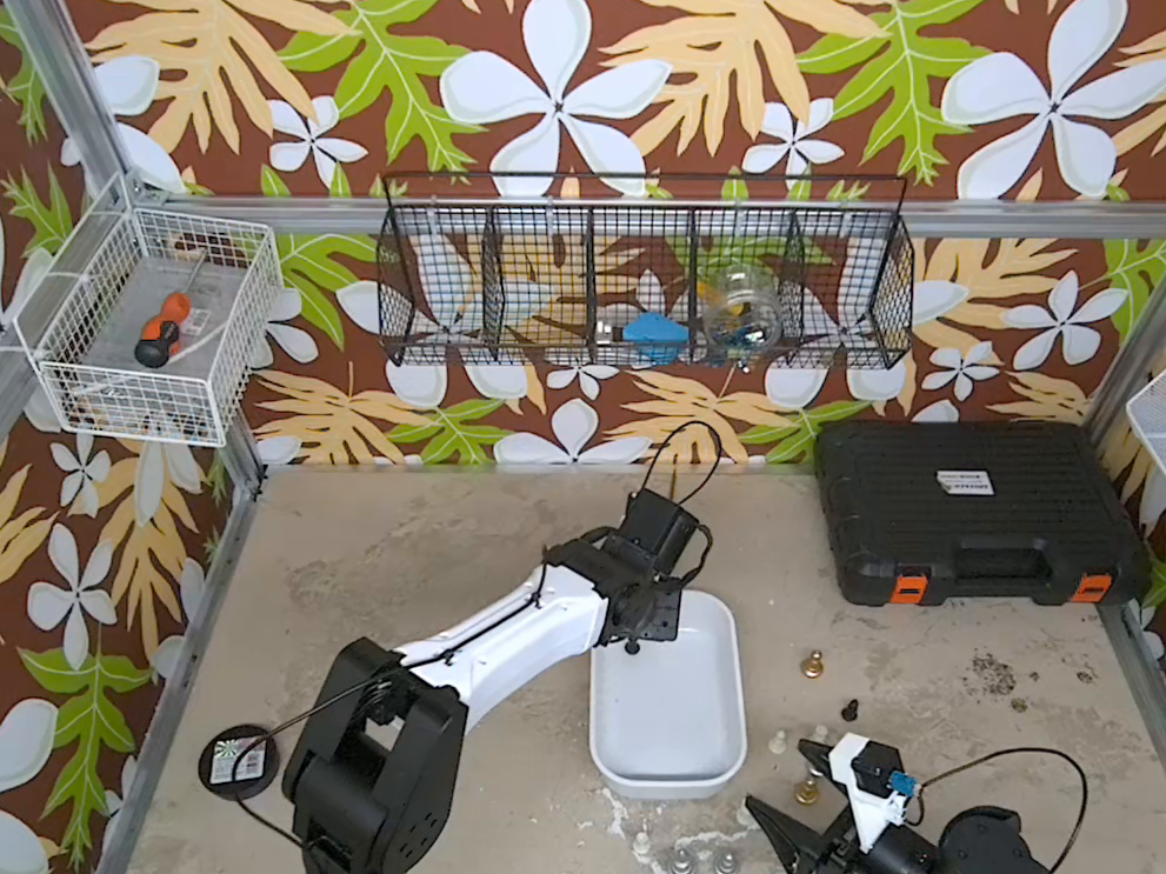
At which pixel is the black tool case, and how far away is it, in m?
(947, 512), 1.107 m
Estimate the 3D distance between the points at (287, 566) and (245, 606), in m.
0.074
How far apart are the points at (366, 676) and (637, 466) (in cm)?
78.6
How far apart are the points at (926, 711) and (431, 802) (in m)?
0.662
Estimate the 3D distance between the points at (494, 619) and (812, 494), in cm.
71.5
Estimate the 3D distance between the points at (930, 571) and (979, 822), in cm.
45.3
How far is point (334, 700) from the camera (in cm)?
53.8
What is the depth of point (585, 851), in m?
0.894
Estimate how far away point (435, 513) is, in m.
1.192
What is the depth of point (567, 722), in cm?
98.9
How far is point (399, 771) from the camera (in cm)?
51.7
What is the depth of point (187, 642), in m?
1.110
